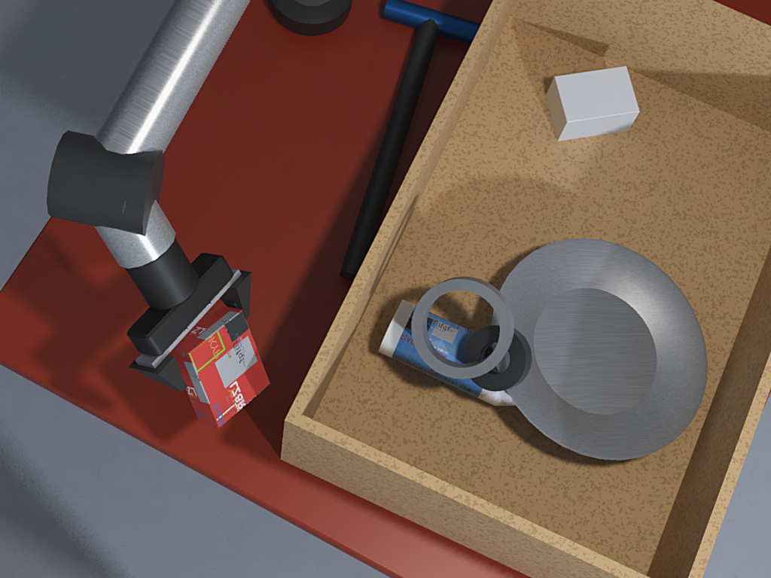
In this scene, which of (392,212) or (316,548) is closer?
(392,212)

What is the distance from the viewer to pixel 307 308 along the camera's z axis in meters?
1.434

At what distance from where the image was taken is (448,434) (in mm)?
1400

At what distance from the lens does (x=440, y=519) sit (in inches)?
51.45

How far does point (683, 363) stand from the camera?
1.418 m

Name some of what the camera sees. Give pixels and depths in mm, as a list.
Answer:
- box (220, 366): 1236 mm

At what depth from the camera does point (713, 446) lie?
1.339 meters

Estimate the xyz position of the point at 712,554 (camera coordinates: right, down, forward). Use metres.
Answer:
(0.561, 0.455, 2.303)

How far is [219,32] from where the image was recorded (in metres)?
1.132

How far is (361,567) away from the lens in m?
2.238

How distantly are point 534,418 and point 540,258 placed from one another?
17.6 centimetres

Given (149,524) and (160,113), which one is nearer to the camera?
(160,113)

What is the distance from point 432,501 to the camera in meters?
1.252

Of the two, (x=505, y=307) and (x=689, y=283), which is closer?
(x=505, y=307)

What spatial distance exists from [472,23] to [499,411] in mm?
451

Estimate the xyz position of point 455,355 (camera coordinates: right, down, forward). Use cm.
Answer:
(7.2, 6.8, 136.8)

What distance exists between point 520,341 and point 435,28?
1.372 feet

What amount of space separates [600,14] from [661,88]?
127mm
